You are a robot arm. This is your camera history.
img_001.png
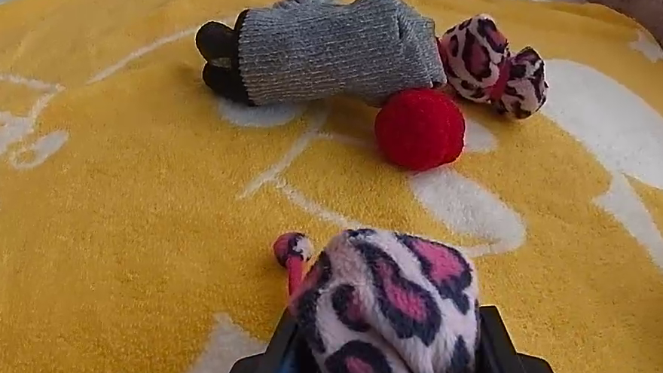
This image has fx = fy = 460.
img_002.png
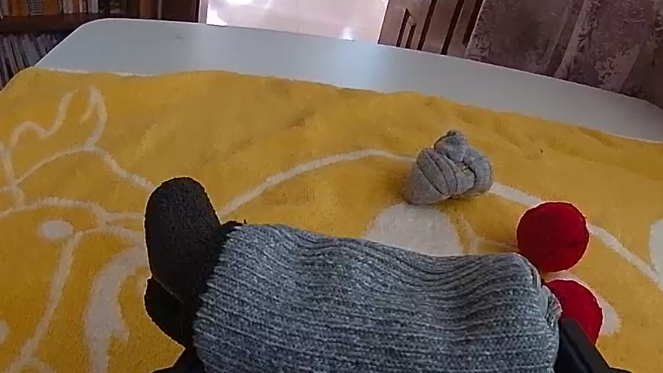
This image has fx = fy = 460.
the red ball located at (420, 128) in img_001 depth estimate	19.6 centimeters
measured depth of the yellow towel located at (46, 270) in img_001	13.2 centimeters
